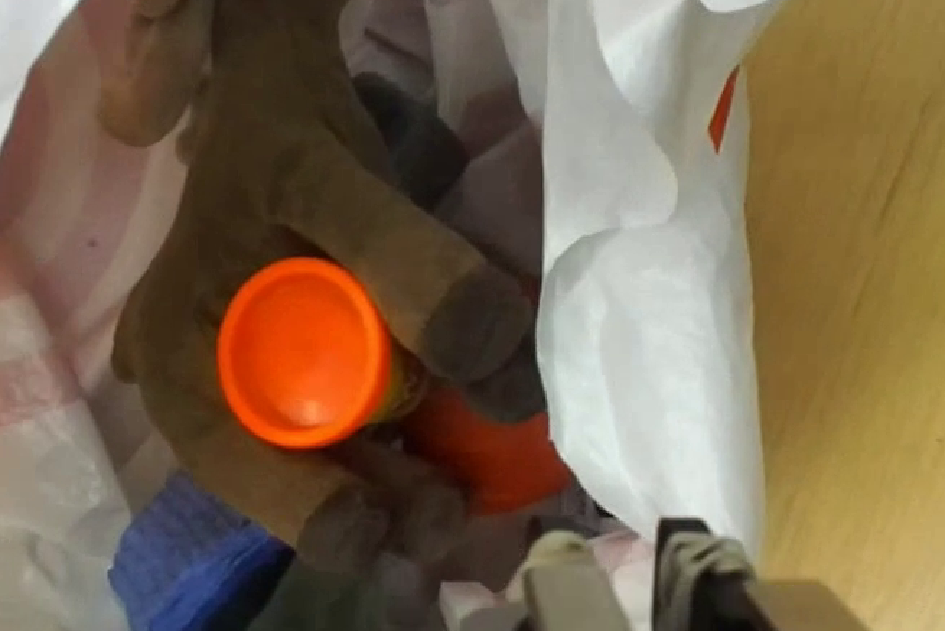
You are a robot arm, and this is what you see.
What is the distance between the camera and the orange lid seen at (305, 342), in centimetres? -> 27.6 centimetres
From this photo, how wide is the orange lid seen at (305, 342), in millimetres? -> 46 millimetres
